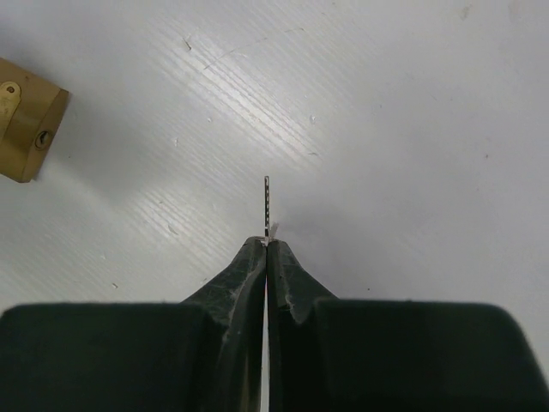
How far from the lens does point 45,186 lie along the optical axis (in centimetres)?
22.5

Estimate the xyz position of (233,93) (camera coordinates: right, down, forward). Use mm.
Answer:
(-25, -71, 220)

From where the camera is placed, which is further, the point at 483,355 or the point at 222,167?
the point at 222,167

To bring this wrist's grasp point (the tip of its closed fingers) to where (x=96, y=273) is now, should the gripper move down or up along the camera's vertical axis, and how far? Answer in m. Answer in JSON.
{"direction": "down", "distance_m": 0.030}

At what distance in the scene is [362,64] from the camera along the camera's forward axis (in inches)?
8.57

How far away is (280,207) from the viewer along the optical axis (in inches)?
8.94

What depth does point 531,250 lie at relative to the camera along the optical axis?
0.231 meters

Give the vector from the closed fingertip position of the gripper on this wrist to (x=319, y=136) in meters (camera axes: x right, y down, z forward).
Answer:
(0.034, -0.063, 0.073)

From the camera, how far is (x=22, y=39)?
216 mm

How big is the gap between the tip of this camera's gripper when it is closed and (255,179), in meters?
0.084

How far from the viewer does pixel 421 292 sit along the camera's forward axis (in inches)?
9.18

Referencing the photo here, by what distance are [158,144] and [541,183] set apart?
0.852 feet

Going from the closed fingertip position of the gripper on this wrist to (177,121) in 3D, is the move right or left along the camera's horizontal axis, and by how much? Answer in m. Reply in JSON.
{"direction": "left", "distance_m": 0.060}

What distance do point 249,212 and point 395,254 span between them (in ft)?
0.341

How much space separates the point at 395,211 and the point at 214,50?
16.0cm

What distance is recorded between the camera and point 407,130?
0.729ft

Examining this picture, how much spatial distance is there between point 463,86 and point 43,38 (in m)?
0.276

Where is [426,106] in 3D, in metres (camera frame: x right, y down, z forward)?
(0.102, -0.064, 0.221)

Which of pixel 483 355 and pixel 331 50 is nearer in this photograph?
pixel 483 355

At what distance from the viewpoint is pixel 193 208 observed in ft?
0.744

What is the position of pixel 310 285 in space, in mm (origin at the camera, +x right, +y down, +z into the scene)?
(10, 22, 90)

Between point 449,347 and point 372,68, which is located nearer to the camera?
point 449,347

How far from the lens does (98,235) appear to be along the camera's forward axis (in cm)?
22.9

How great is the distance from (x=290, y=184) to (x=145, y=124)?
0.339 feet
